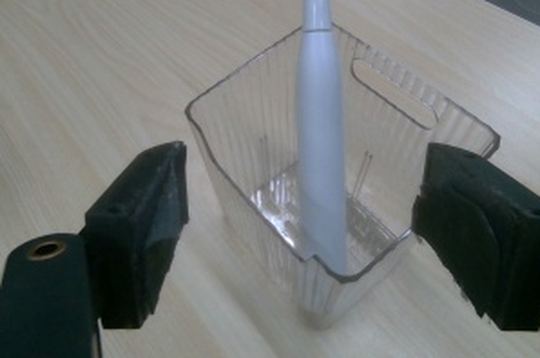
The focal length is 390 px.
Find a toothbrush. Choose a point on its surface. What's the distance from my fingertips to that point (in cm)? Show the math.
Where the fingertips would meet: at (298, 171), depth ≈ 11.2 cm
Toothbrush: at (319, 91), depth ≈ 19.1 cm
Forward = object depth - fingertip depth = 19.1 - 11.2 = 7.9 cm
Right of the fingertips ≈ 1.7 cm
Down from the fingertips ≈ -3.3 cm
Distance = √(forward² + right² + down²) = √(7.9² + 1.7² + (-3.3)²) = 8.7 cm
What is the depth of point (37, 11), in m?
0.418
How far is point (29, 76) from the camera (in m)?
0.355
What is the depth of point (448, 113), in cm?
17.3
